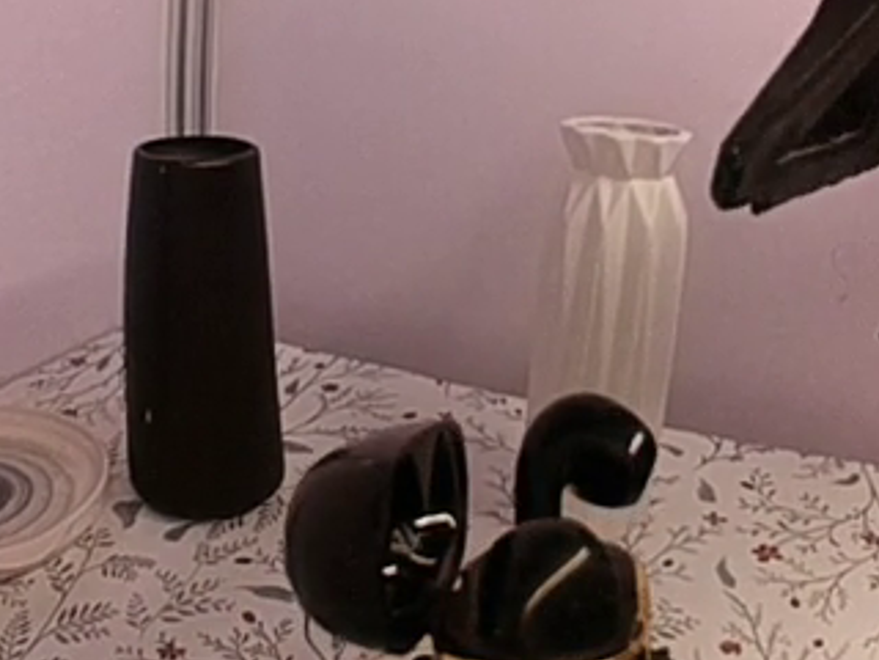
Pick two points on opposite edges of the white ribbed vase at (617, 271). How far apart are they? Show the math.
Physical size ≈ 7.6 cm
Edges: (545, 262), (682, 279)
Size in pixels = √((682 − 545)² + (279 − 262)²) = 138 px
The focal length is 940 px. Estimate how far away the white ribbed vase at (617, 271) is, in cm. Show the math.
Depth = focal length × physical size ÷ size in pixels = 940 × 7.6 ÷ 138 = 51.8 cm
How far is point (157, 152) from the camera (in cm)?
48.8
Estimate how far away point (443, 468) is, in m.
0.103
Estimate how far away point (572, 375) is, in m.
0.510
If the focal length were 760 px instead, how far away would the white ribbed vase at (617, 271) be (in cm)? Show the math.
Depth = focal length × physical size ÷ size in pixels = 760 × 7.6 ÷ 138 = 41.9 cm
